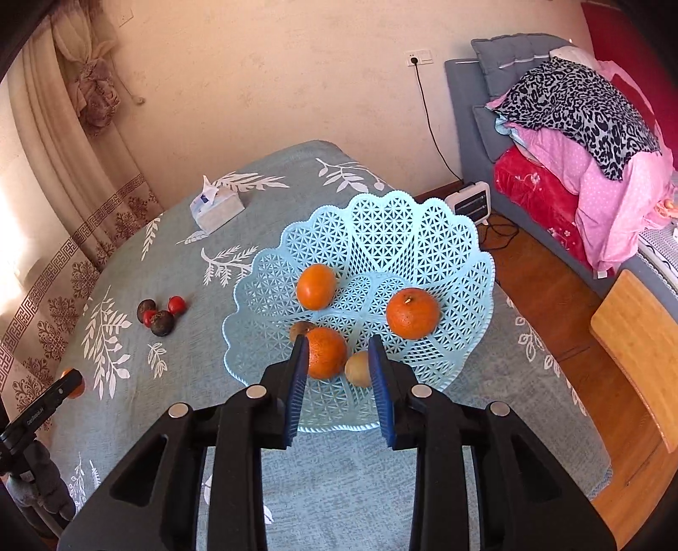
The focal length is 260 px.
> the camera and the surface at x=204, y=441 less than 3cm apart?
No.
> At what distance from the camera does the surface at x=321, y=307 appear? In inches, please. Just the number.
9.2
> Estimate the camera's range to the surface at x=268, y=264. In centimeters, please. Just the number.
25.4
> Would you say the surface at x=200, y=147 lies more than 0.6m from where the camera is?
Yes.
